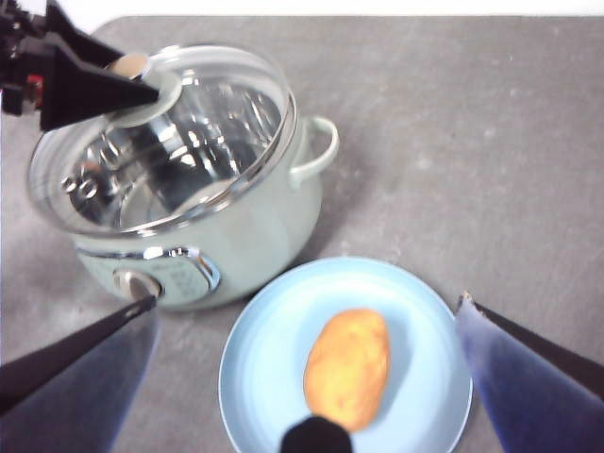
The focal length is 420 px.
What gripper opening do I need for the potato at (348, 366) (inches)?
2.3 in
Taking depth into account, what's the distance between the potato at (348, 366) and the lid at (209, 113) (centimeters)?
31.4 cm
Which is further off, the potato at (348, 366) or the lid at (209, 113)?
The lid
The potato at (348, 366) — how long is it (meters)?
0.084 m
